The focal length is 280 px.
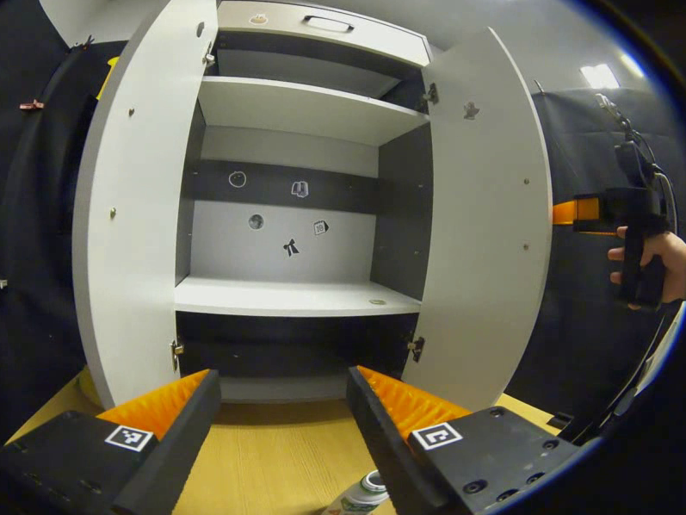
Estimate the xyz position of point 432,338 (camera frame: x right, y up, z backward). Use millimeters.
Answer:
(185, -182, -512)

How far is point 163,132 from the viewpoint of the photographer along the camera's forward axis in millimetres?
244

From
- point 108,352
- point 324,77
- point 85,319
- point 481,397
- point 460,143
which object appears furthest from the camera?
point 324,77

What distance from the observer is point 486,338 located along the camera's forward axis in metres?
0.391

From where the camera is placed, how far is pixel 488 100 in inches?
14.56

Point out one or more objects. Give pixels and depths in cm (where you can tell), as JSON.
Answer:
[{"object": "cabinet", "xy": [293, 188], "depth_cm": 71.1}, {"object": "wooden tabletop", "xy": [266, 463]}]

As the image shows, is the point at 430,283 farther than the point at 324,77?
No

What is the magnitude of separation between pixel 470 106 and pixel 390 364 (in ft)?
2.178

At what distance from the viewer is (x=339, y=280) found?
0.794 m

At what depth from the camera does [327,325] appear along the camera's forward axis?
2.505ft

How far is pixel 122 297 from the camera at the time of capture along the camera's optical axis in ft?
0.612

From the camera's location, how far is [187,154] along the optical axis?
0.445m

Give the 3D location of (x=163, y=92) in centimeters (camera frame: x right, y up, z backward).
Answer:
(-18.7, 21.0, -20.3)

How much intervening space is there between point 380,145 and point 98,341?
2.777 feet

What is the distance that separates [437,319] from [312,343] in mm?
382

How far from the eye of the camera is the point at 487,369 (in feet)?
1.222

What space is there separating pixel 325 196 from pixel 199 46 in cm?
54.1

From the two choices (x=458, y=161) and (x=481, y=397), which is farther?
(x=458, y=161)
